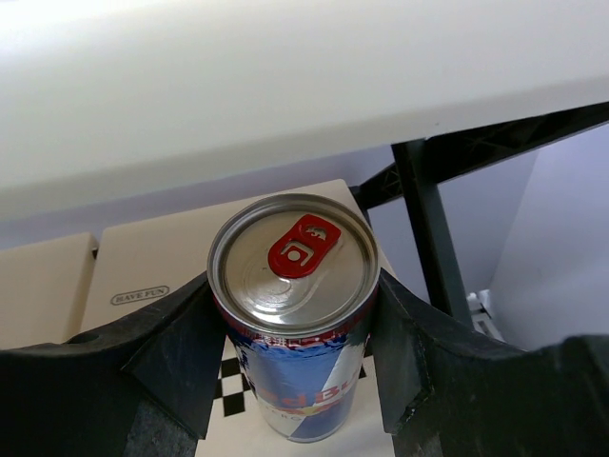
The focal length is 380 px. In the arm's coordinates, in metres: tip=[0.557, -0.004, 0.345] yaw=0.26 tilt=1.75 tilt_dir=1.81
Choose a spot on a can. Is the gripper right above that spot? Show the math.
Can: pixel (292, 264)
Going straight down, the gripper lands at: (298, 273)
Gap right in the image: about 0.002 m
Gap up in the image: about -0.023 m (measured in the arm's xy plane; from this camera angle, the point appears above the landing spot)
Image right, in the arm's axes = (cos(yaw), sin(yaw)) = (cos(0.26), sin(0.26)) = (0.966, 0.257)
Image up, in the arm's axes = (-sin(yaw), cos(yaw)) = (-0.257, 0.966)
Move = gap right * image right + gap up * image up = 0.002 * (0.966, 0.257) + (-0.023) * (-0.257, 0.966) = (0.008, -0.022) m
Goal = tip + move = (0.557, -0.004) + (0.008, -0.022) = (0.565, -0.026) m
Length of the move = sqrt(0.008^2 + (-0.022)^2) = 0.023 m
Lined up (within 0.02 m)? 0.023 >= 0.02, so no
